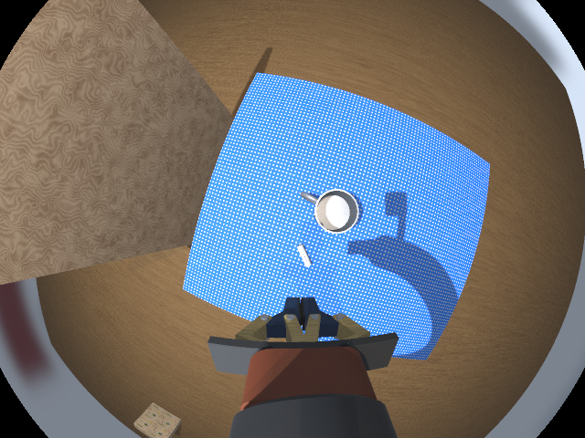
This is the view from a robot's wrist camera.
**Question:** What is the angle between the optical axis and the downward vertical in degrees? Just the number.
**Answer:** 5

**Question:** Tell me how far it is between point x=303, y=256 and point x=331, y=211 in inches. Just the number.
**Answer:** 4.5

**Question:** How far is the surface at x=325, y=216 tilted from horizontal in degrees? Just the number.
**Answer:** 0

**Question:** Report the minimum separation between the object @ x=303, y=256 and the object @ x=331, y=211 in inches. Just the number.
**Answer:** 2.1

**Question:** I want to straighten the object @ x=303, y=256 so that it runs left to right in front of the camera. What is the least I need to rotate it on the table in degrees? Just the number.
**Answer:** 65

